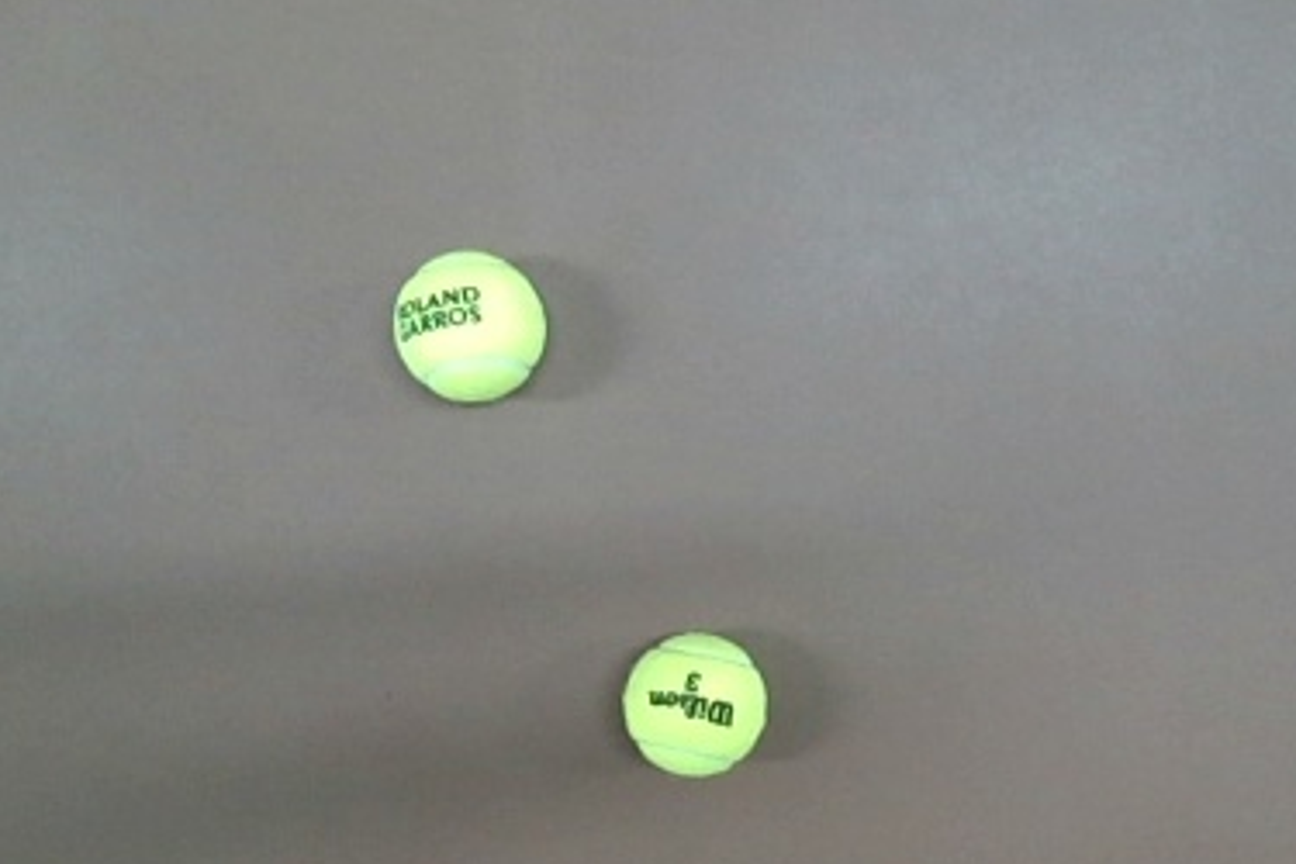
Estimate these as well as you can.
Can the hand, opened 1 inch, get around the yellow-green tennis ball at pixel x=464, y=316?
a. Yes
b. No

b.

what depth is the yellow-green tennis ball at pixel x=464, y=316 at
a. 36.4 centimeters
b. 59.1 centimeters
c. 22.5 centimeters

b.

